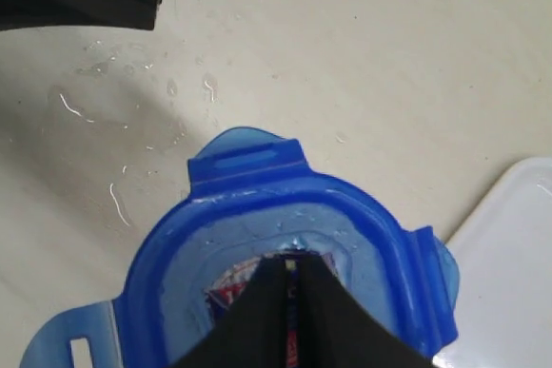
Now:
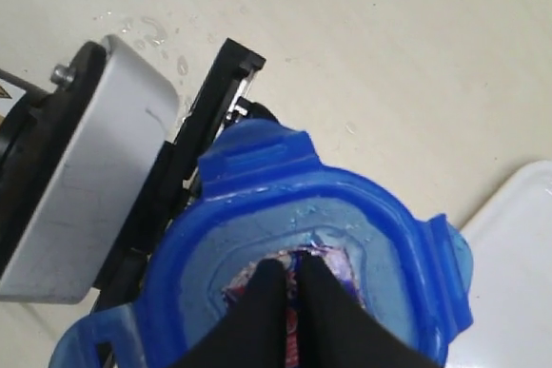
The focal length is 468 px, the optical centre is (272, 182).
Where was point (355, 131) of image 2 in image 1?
[344, 142]
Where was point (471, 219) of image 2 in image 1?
[466, 218]
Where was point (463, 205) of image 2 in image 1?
[457, 206]
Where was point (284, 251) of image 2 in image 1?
[269, 254]
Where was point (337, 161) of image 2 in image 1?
[327, 168]
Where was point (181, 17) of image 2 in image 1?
[169, 40]
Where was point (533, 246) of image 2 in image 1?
[528, 247]
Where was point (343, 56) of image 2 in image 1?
[328, 70]
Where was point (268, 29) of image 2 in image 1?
[254, 47]
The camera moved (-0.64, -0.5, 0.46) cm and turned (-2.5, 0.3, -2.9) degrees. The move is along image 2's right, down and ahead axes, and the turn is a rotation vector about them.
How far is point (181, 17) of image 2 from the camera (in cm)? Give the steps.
Match in image 1: (169, 40)
Lens distortion: small
Without the rotation = (169, 40) rotated by (2.5, -0.3, 2.9) degrees = (173, 12)
Parallax in x = 173 - 181 = -8 px, too small to triangulate
Depth ~ 31.1 cm
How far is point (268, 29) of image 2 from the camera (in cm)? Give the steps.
Match in image 1: (254, 47)
Lens distortion: small
Without the rotation = (254, 47) rotated by (2.5, -0.3, 2.9) degrees = (259, 24)
Parallax in x = 259 - 268 = -9 px, too small to triangulate
Depth ~ 31.9 cm
